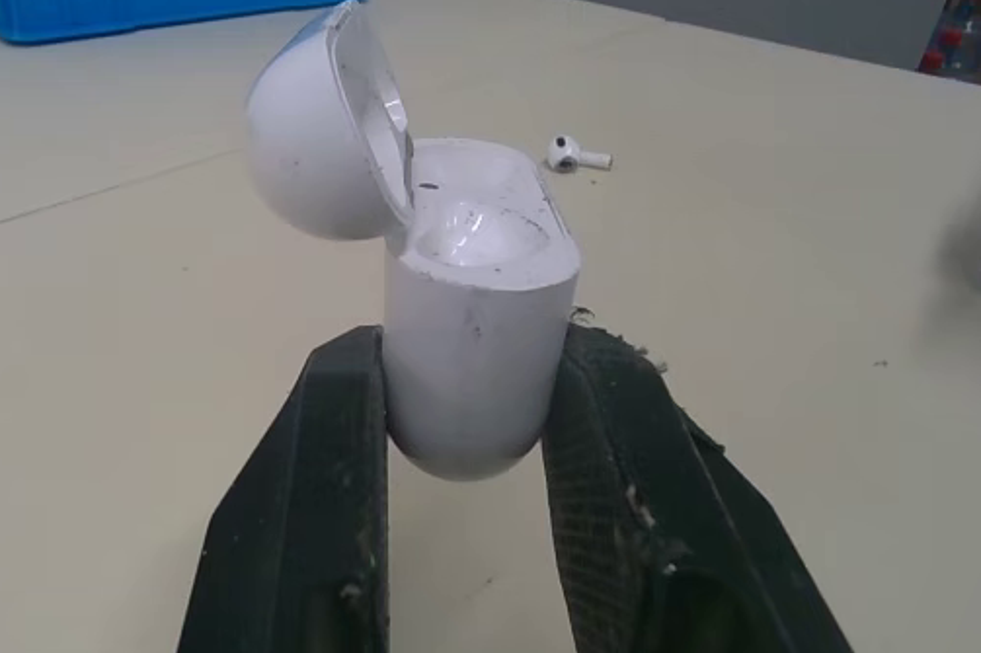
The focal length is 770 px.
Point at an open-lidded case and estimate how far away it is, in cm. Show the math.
Pixel: (484, 262)
Edge pixels: (312, 22), (537, 436)
Size in pixels = √((537 - 312)² + (436 - 22)²) = 471 px
Physical size ≈ 5.1 cm
Distance from the camera = focal length × physical size / size in pixels = 770 × 5.1 / 471 = 8.3 cm
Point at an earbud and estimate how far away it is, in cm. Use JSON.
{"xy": [566, 154], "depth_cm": 36.2}
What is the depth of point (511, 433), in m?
0.083
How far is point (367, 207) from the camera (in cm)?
7.8
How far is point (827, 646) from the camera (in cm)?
5.7
